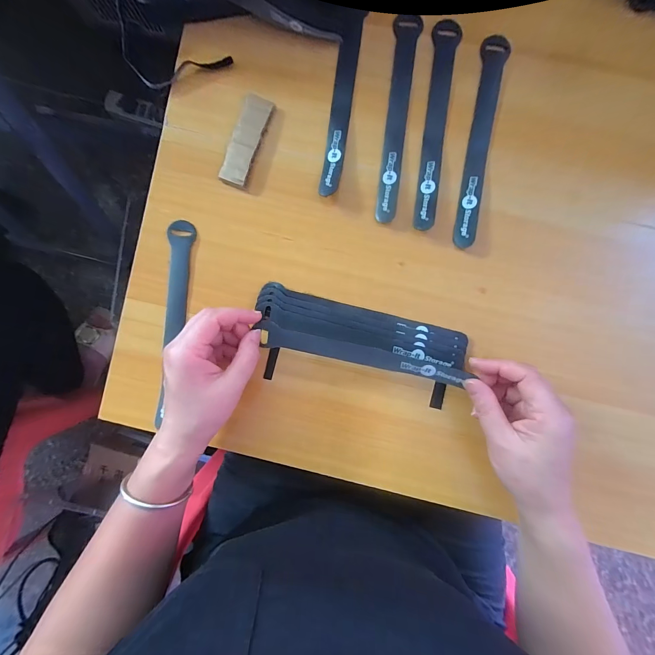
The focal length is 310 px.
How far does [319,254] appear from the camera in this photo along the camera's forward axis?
1.007 feet

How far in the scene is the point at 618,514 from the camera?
1.077 feet

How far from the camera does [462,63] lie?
310mm

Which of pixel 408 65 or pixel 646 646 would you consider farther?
pixel 646 646

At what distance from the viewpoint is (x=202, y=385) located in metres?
0.24

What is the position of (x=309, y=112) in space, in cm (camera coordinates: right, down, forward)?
(-1.8, -21.6, 31.4)

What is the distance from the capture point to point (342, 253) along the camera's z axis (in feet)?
1.00

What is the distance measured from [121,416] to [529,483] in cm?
37.4

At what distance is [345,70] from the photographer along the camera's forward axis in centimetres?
31.4

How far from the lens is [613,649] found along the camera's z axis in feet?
0.80

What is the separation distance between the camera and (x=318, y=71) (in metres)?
0.32

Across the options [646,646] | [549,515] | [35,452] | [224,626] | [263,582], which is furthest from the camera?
[646,646]

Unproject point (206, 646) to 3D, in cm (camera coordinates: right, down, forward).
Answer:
(-6.1, 16.0, 15.6)

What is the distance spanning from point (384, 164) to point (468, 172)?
81mm

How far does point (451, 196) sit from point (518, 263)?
0.09m

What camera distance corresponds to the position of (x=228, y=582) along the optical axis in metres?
0.19

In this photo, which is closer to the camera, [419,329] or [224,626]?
[224,626]

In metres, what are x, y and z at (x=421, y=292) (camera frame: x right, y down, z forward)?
(0.090, -0.034, 0.301)

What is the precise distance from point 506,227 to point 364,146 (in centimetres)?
15.9

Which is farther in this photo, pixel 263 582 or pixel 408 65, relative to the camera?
pixel 408 65

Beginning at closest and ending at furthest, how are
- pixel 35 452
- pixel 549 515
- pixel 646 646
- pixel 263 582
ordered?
pixel 263 582
pixel 549 515
pixel 35 452
pixel 646 646

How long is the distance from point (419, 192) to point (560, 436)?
0.772 ft

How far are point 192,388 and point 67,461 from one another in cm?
92.7
